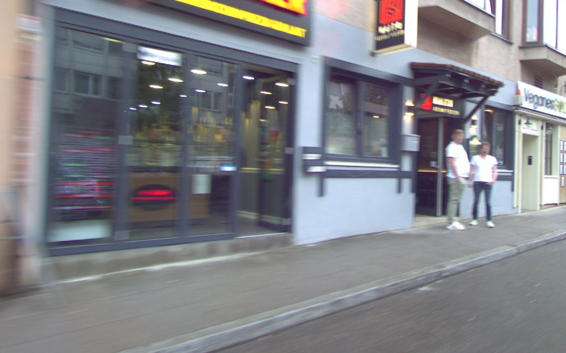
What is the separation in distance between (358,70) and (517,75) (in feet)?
19.8

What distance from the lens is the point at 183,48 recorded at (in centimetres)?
522

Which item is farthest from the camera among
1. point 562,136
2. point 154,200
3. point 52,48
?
point 562,136

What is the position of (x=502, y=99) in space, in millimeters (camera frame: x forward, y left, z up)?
(10044, -5455, 1848)

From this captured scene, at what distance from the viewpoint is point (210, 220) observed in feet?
24.2

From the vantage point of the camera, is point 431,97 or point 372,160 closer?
point 372,160

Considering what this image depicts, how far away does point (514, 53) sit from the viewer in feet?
34.0

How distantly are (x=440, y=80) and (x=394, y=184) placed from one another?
2006 mm

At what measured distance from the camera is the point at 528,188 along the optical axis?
1171cm

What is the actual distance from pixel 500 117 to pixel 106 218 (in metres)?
9.90

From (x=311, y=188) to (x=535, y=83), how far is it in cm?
849

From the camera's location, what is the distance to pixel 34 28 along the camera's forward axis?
13.6ft

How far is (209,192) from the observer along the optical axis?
273 inches

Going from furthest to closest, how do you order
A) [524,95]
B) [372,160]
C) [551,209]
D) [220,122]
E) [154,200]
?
[551,209]
[524,95]
[220,122]
[372,160]
[154,200]

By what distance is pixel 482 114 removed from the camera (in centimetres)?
945

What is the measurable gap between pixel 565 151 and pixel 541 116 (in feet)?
6.60

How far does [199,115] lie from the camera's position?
994cm

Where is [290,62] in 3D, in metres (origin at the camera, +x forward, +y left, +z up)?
(6.17, -0.12, 1.63)

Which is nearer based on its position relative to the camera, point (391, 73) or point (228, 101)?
point (391, 73)

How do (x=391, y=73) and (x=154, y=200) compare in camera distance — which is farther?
(x=391, y=73)

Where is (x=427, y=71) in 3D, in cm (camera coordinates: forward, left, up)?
(809, -287, 200)

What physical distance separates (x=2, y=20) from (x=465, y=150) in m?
7.36

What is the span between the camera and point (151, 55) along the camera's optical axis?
4.96m
